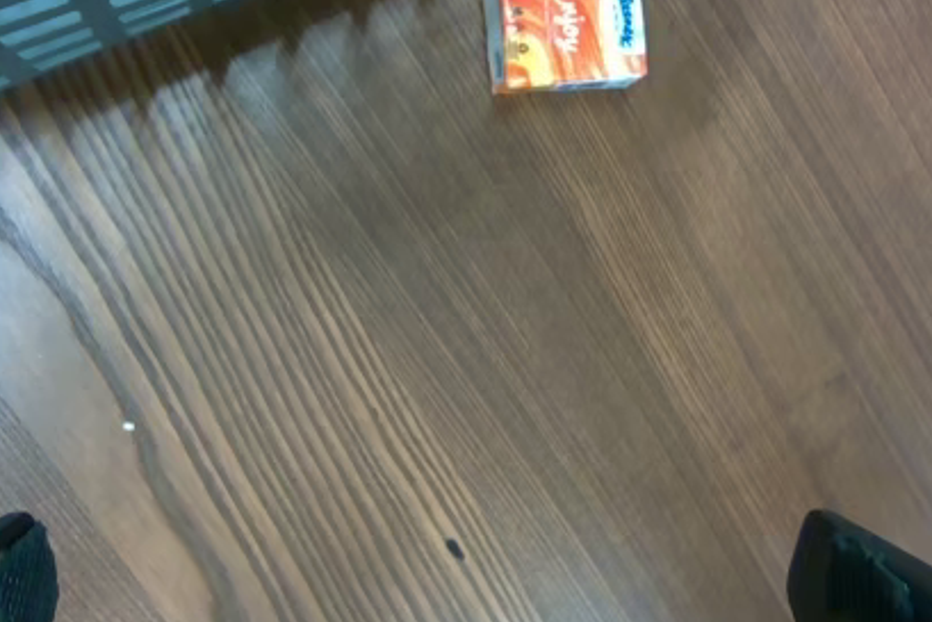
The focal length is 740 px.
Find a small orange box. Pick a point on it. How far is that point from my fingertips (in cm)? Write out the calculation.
Where the fingertips would meet: at (415, 553), depth: about 9.5 cm
Small orange box: at (566, 17), depth: about 34.6 cm
Forward = object depth - fingertip depth = 34.6 - 9.5 = 25.1 cm
Right of the fingertips: about 6.8 cm
Down from the fingertips: about -16.2 cm
Distance = sqrt(forward^2 + right^2 + down^2) = sqrt(25.1^2 + 6.8^2 + (-16.2)^2) = 30.6 cm
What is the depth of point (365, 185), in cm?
35.5
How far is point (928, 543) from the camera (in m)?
0.431
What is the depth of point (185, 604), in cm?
33.9
